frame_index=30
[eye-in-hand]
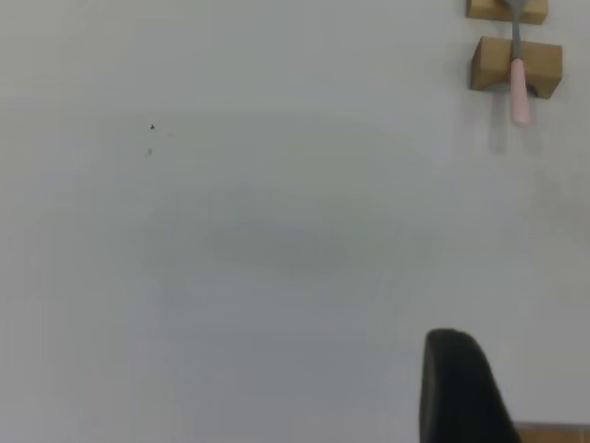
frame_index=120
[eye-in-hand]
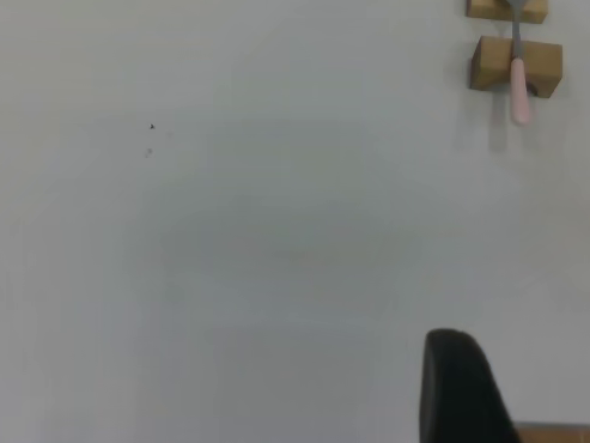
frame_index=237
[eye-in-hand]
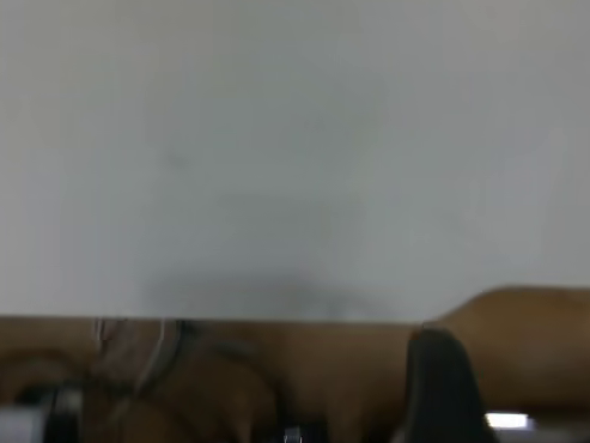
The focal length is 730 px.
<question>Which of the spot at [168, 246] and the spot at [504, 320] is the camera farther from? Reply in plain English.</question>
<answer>The spot at [504, 320] is more distant.</answer>
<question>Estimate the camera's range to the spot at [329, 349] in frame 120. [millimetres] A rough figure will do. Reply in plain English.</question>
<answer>That's 488 millimeters.</answer>
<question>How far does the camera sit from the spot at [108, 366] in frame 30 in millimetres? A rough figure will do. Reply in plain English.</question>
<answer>The depth is 481 millimeters.</answer>
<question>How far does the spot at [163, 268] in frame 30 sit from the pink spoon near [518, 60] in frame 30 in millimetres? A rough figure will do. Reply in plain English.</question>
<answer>Just about 305 millimeters.</answer>
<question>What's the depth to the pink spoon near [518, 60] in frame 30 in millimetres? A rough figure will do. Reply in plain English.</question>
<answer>Around 554 millimeters.</answer>
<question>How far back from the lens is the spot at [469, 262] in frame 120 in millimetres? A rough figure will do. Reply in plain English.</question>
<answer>The depth is 517 millimeters.</answer>
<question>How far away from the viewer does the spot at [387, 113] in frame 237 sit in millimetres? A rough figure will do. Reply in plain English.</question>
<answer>The camera is 472 millimeters from the spot at [387, 113] in frame 237.</answer>
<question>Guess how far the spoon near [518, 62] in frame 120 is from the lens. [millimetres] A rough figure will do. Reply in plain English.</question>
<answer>The depth is 551 millimeters.</answer>
